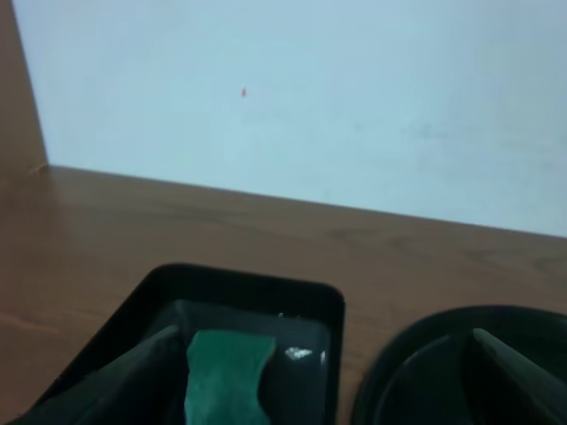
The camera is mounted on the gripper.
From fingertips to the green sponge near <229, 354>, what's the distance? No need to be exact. 23 centimeters
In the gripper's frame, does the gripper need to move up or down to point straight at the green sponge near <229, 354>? down
